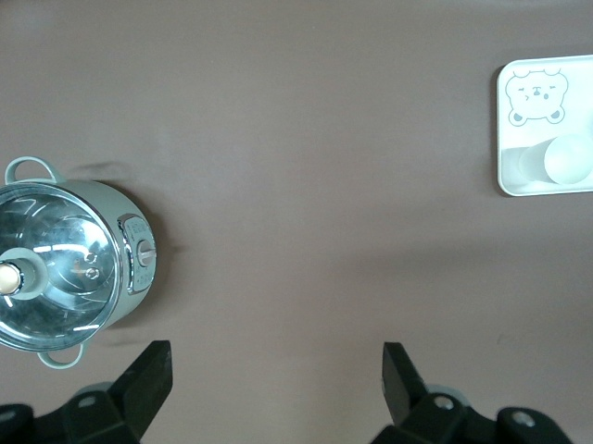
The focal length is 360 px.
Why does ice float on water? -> Ice floats because it is less dense than liquid water.
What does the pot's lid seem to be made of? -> It looks like clear glass with a metal rim.
Could you estimate how far the grey-green pot located at (66, 267) is from the camera? -> Judging by eye, the grey-green pot located at (66, 267) is 0.545 m from the camera.
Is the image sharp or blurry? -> Fairly sharp
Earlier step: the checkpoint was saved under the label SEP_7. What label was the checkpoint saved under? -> The checkpoint was saved under the label SEP_7.
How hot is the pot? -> Can't tell from a photo
